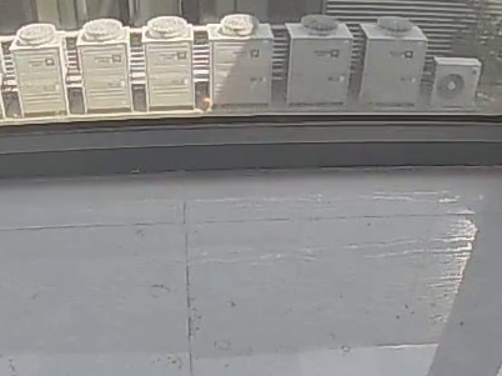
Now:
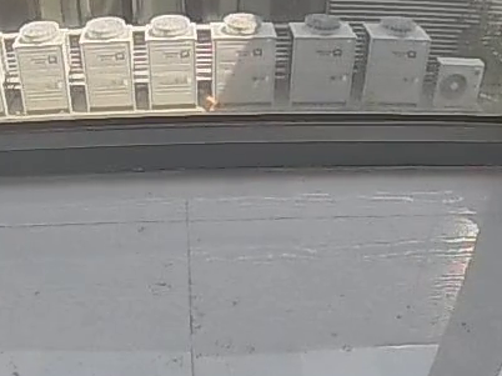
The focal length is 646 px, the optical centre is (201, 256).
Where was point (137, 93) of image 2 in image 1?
[135, 94]
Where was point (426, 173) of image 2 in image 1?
[423, 172]
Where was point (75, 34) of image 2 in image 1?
[72, 36]
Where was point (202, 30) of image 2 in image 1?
[199, 32]
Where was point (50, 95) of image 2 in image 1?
[47, 97]
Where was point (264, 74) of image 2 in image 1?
[261, 75]
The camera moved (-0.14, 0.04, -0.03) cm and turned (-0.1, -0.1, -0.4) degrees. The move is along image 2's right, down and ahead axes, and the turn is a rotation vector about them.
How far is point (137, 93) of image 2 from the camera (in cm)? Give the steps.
Match in image 1: (135, 94)
Lens distortion: small
Corrected for the turn = (135, 94) rotated by (0.1, 0.1, 0.4) degrees = (137, 92)
Parallax in y = 92 - 93 = -1 px, too small to triangulate
Depth by eye: about 109.0 cm
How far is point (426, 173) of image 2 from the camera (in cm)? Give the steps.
Match in image 1: (423, 172)
Lens distortion: too large to triangulate
Depth by eye: about 109.1 cm
